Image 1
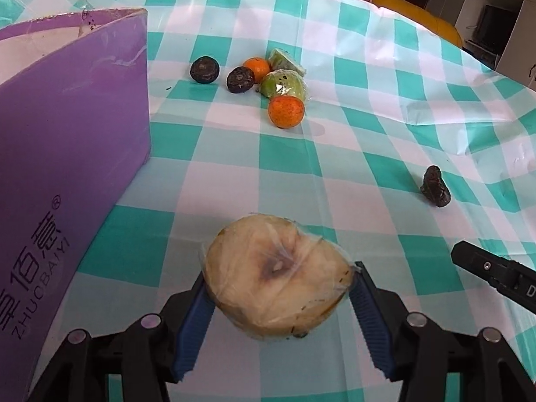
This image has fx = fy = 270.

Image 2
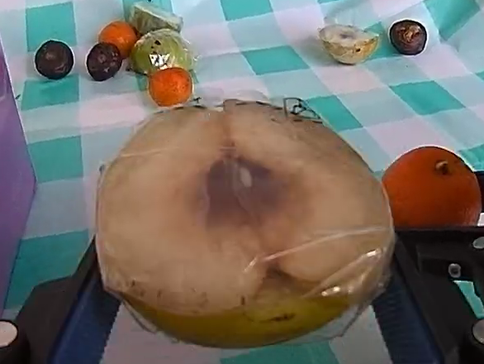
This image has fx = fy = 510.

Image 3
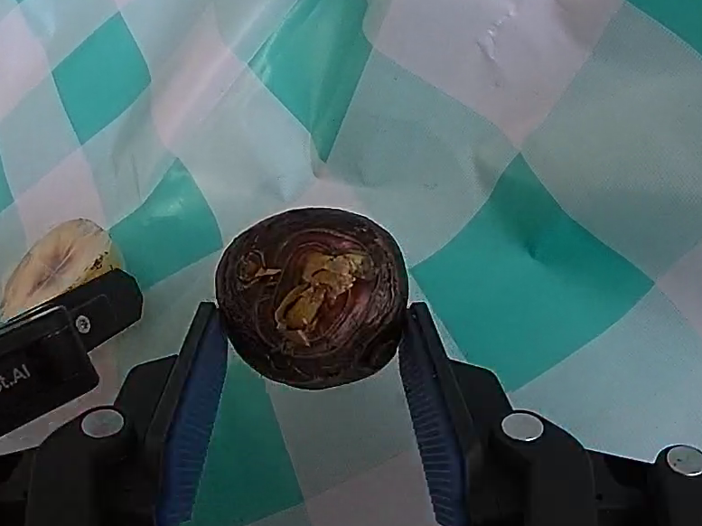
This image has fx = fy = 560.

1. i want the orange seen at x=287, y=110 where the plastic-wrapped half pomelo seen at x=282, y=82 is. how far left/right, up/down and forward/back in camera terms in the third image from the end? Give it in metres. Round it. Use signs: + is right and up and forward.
-0.01, +0.05, +0.05
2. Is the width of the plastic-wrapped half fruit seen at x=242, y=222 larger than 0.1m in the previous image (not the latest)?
no
